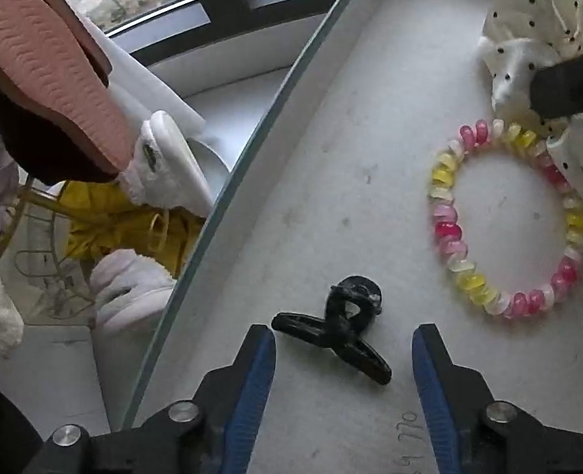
The point at 368,149 or the black hair clip near 336,331, farther from camera? the point at 368,149
Estimate the camera's range to the point at 119,89. 21.8 inches
Can you tell how far the tray near 274,151 is from the camera? 5.5 inches
How do the point at 370,321 and the point at 36,442 compare, which is closer to the camera? the point at 370,321
Tell me the distance from the viewpoint to the point at 66,279. 30.2 inches
